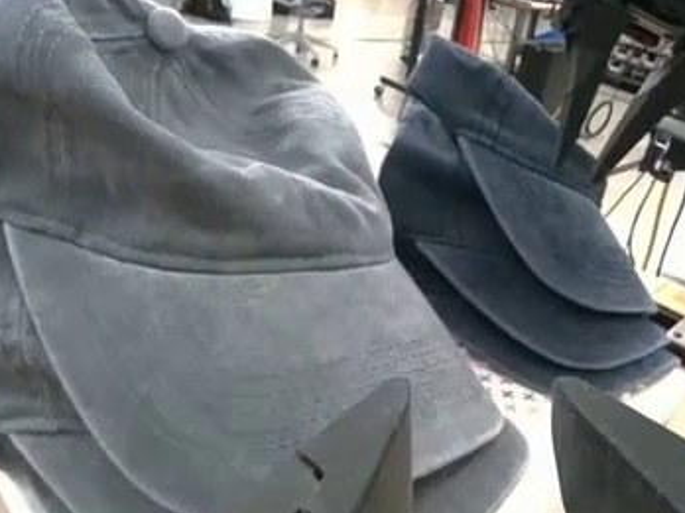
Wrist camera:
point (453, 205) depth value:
34.6 centimeters.
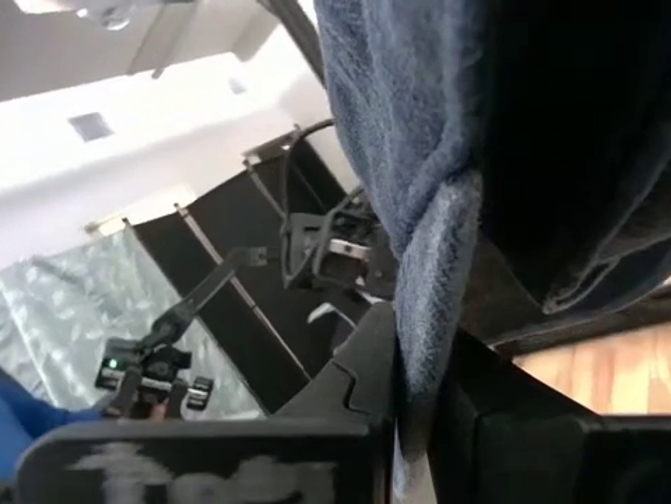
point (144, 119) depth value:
357.6 centimeters.
